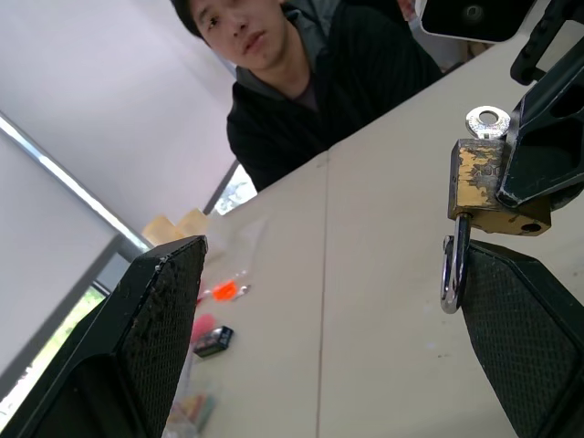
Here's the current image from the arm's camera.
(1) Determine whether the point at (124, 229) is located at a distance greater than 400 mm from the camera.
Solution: Yes
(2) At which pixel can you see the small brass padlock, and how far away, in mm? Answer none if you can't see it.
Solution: (484, 187), 92 mm
